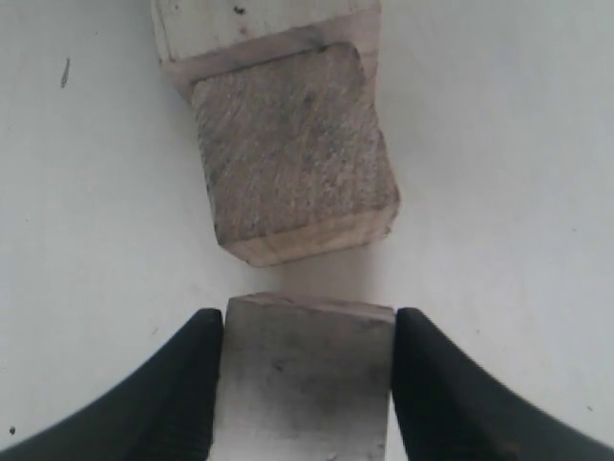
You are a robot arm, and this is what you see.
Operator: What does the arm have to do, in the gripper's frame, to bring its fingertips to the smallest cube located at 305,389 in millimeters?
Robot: Approximately 0 millimetres right, 0 millimetres down and 18 millimetres back.
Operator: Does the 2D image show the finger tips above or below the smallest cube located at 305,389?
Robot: In the 2D image, the finger tips are above the smallest cube located at 305,389.
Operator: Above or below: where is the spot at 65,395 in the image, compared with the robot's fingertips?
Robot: In the image, the spot at 65,395 is below the robot's fingertips.
